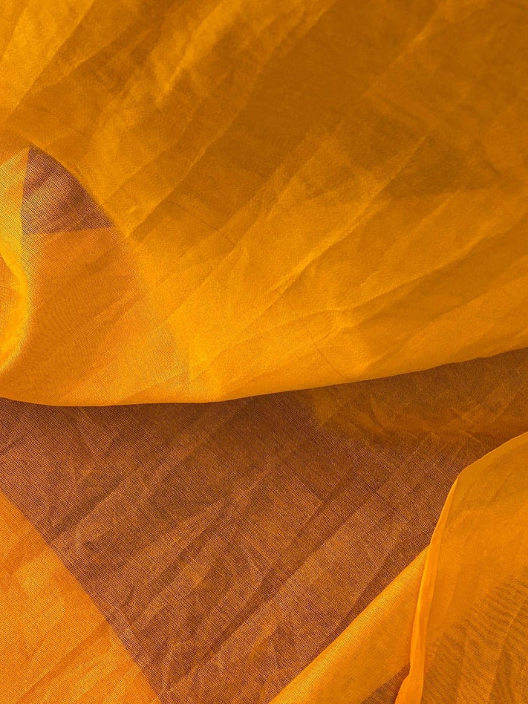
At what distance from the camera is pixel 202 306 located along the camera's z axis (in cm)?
54

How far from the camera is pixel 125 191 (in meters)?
0.51

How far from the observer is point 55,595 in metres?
0.61

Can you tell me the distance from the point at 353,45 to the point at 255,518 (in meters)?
0.30

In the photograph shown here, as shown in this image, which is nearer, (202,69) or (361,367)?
(202,69)

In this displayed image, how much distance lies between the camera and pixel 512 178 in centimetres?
45

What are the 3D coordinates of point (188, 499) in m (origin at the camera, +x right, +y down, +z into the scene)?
(-0.04, 0.08, 0.63)

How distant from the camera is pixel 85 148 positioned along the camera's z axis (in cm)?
50

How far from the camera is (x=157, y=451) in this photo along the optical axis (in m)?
0.64

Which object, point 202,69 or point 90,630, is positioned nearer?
point 202,69

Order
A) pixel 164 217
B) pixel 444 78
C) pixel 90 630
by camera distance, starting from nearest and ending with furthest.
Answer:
1. pixel 444 78
2. pixel 164 217
3. pixel 90 630

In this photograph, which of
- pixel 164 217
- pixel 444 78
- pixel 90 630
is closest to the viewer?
pixel 444 78

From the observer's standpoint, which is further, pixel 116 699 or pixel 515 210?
pixel 116 699

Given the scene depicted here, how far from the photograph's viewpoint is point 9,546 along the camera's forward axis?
0.62m

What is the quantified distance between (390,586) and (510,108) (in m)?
0.25

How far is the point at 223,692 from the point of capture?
0.60m

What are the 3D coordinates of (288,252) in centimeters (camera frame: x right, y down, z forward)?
(1, -5, 51)

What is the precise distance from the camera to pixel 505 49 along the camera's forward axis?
0.41 metres

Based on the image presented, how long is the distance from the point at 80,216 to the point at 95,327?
0.22 ft

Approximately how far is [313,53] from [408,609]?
28 centimetres

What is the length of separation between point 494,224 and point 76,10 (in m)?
0.19

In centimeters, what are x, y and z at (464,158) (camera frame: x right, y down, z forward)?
(8, -8, 45)

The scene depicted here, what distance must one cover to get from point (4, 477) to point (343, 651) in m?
0.22
